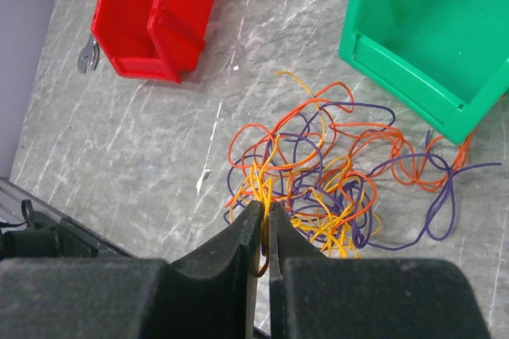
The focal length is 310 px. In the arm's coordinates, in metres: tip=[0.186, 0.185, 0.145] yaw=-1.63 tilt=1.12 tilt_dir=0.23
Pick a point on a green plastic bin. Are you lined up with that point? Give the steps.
Green plastic bin: at (454, 53)
Where the gripper would land if lowered straight down: (346, 213)
Gap right in the picture ≈ 0.089 m
Gap up in the picture ≈ 0.123 m
Picture right, in the arm's axes = (cos(yaw), sin(yaw)) = (cos(-1.63), sin(-1.63)) = (-0.059, -0.998)
Picture up, in the arm's axes = (-sin(yaw), cos(yaw)) = (0.998, -0.059)
Move = gap right × picture right + gap up × picture up = 0.089 × (-0.059, -0.998) + 0.123 × (0.998, -0.059) = (0.118, -0.096) m
New position = tip + move = (0.186, 0.185) + (0.118, -0.096) = (0.304, 0.089) m
Distance to move = √(0.118² + (-0.096)²) = 0.152 m
Lined up (within 0.02 m)? 0.152 ≥ 0.02, so no
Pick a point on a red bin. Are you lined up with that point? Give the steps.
Red bin: at (163, 31)
Where the gripper would land if lowered straight down: (346, 213)
Gap right in the picture ≈ -0.173 m
Gap up in the picture ≈ 0.191 m
Picture right, in the arm's axes = (cos(yaw), sin(yaw)) = (cos(-1.63), sin(-1.63)) = (-0.059, -0.998)
Picture up, in the arm's axes = (-sin(yaw), cos(yaw)) = (0.998, -0.059)
Move = gap right × picture right + gap up × picture up = -0.173 × (-0.059, -0.998) + 0.191 × (0.998, -0.059) = (0.201, 0.161) m
New position = tip + move = (0.186, 0.185) + (0.201, 0.161) = (0.387, 0.346) m
Distance to move = √(0.201² + 0.161²) = 0.258 m
Lined up (within 0.02 m)? 0.258 ≥ 0.02, so no
